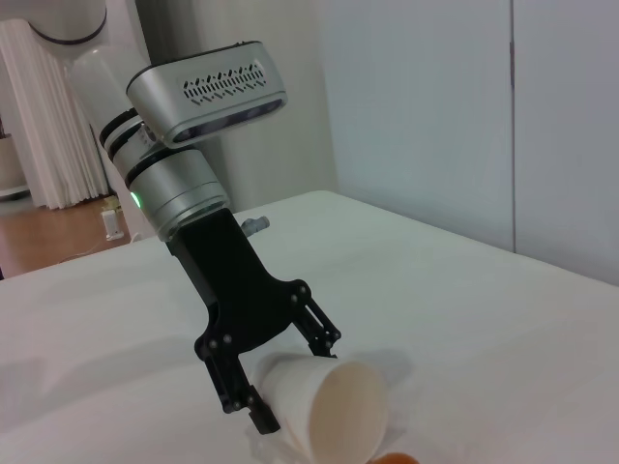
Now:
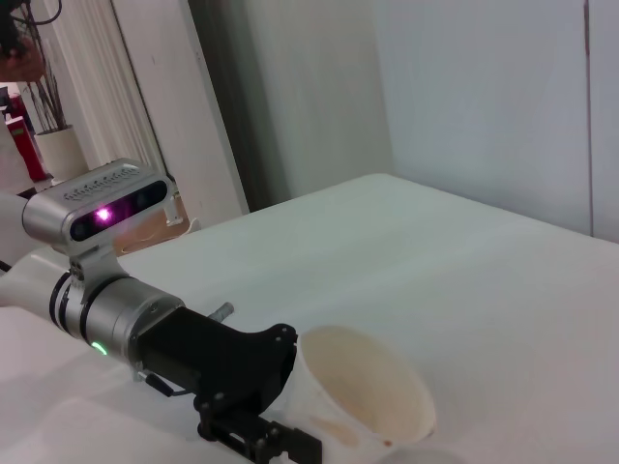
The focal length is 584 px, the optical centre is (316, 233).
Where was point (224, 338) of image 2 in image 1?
moved
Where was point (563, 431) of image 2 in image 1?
[479, 419]
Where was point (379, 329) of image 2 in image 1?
hidden
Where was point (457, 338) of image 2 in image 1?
[390, 339]
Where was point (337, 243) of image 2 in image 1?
[280, 252]
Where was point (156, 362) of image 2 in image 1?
moved
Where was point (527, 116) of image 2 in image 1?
[458, 139]
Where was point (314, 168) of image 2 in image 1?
[260, 184]
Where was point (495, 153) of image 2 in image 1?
[430, 173]
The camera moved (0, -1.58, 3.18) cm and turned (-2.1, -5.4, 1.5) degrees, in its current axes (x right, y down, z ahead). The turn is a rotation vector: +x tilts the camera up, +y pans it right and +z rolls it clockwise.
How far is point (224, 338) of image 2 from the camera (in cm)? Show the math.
Match in image 1: it moved, so can't triangulate
Estimated depth ~ 38.5 cm
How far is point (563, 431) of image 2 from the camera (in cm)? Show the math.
Match in image 1: (479, 419)
Lens distortion: small
Without the rotation = (479, 419) rotated by (2.1, 5.4, -1.5) degrees = (543, 396)
Parallax in y = 396 - 431 = -35 px
Pixels from centre = 396 - 233 = 163 px
Depth = (focal length * move down - pixels from centre * move ahead) / parallax = (584 * (-1.58) - 163 * 3.18) / (-35) = (-922.72 - 518.34) / (-35) = -1441.06 / (-35) = 41.2 cm
